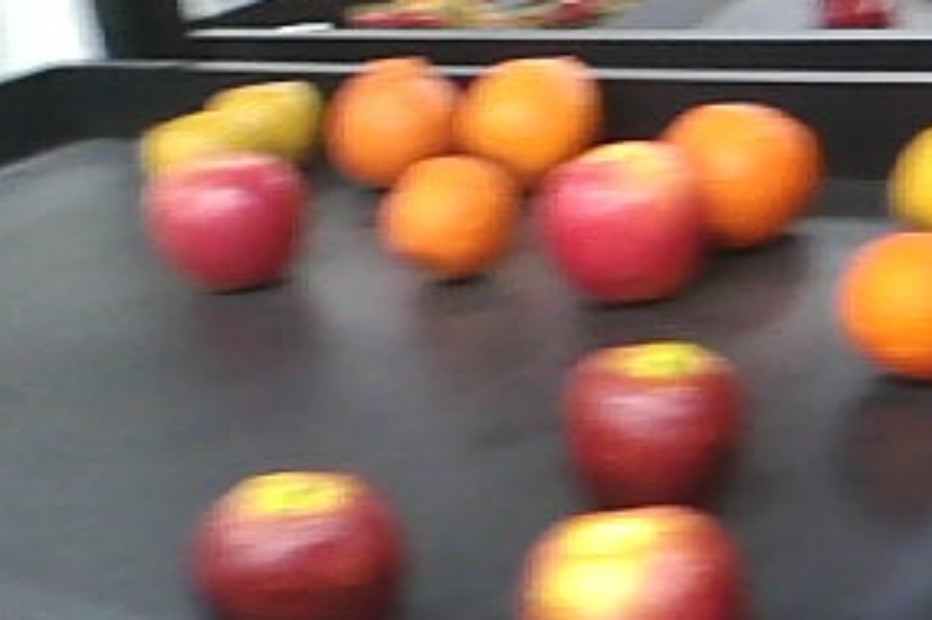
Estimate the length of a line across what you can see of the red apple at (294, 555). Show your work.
Physical span: about 7.6 cm
Endpoints: (195, 532), (399, 580)
Apparent span = sqrt((399 - 195)^2 + (580 - 532)^2) = 210 px
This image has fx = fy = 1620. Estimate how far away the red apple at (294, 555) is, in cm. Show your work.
Depth = focal length * physical span / apparent span = 1620 * 7.6 / 210 = 58.6 cm
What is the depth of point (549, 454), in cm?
78.9
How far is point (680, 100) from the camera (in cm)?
118.5
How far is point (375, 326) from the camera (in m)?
0.991
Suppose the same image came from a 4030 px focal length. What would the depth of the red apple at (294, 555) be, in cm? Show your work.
Depth = focal length * physical span / apparent span = 4030 * 7.6 / 210 = 145.8 cm
